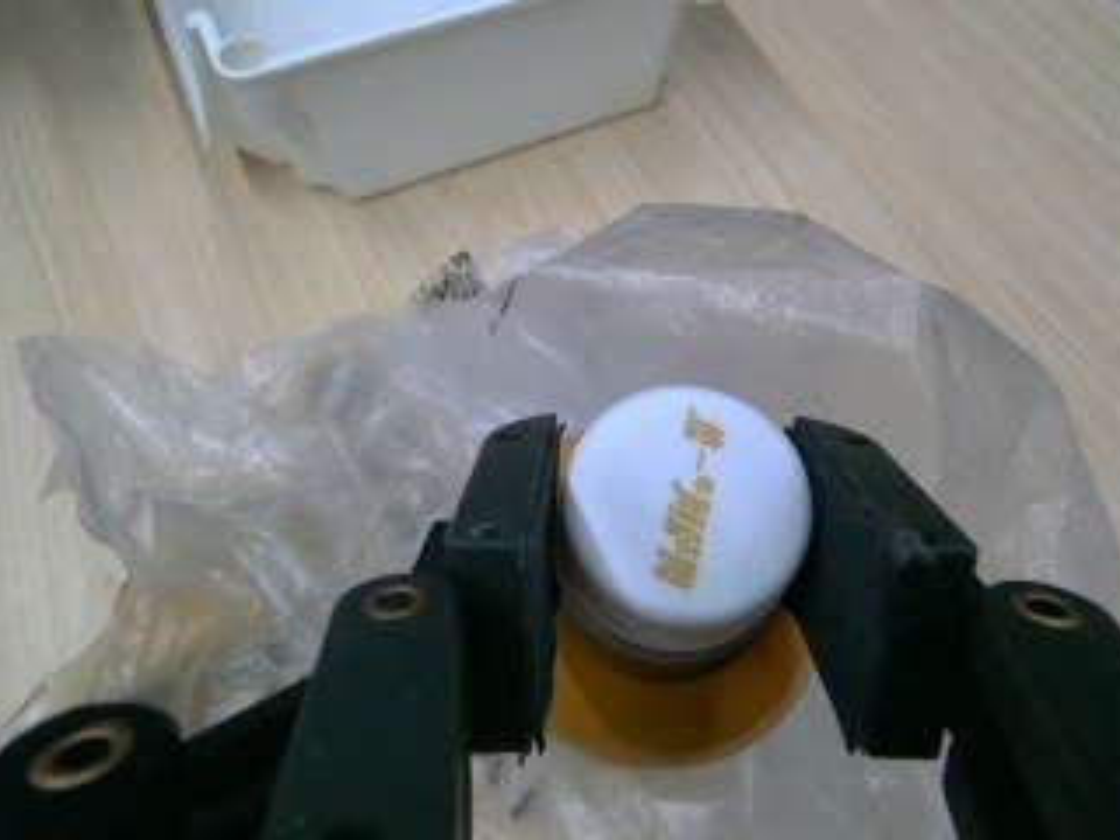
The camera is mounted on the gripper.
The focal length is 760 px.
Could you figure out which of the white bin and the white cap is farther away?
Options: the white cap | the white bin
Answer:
the white bin
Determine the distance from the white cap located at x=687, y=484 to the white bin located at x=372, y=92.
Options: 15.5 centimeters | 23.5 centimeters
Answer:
23.5 centimeters
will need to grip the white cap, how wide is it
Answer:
2.8 centimeters
